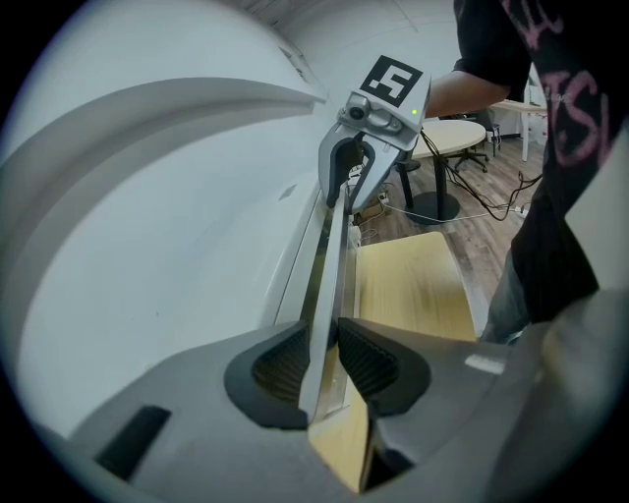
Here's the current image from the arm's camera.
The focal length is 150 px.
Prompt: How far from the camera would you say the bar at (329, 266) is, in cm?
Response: Roughly 14 cm.

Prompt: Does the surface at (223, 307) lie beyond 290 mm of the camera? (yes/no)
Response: No.

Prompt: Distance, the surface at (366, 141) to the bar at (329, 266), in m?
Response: The distance is about 0.16 m.

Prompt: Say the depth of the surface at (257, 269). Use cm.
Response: The camera is 15 cm from the surface at (257, 269).

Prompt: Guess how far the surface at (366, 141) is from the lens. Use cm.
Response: It's roughly 16 cm from the lens.

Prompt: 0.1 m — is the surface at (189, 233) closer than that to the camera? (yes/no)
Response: No.

